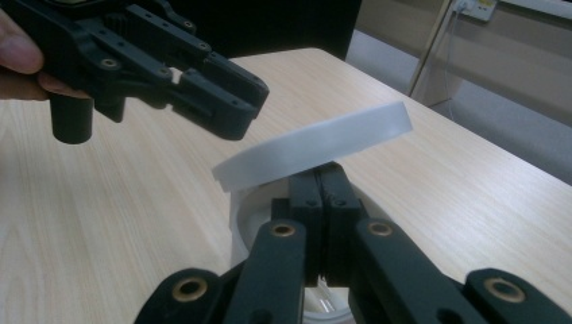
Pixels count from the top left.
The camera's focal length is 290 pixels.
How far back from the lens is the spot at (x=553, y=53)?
About 120.0 cm
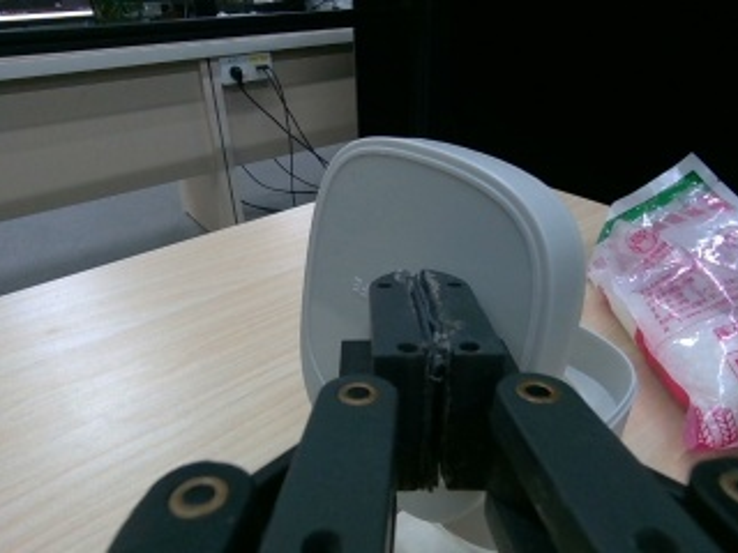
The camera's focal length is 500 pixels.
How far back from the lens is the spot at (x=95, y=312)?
About 38.3 cm
